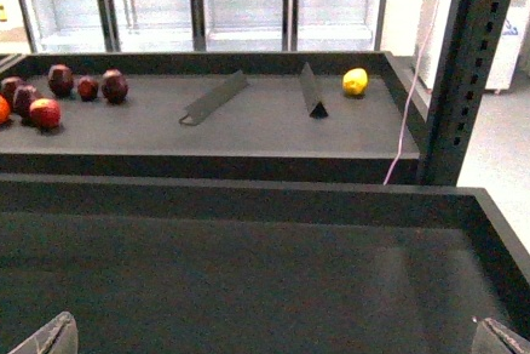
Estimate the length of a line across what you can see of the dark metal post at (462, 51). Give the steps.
Real size ≈ 7.4 cm
Endpoints: (443, 46), (491, 60)
Size in the image = sqrt((491 - 443)^2 + (60 - 46)^2) = 50 px
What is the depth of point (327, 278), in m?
0.739
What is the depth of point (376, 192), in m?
0.818
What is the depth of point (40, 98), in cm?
123.5
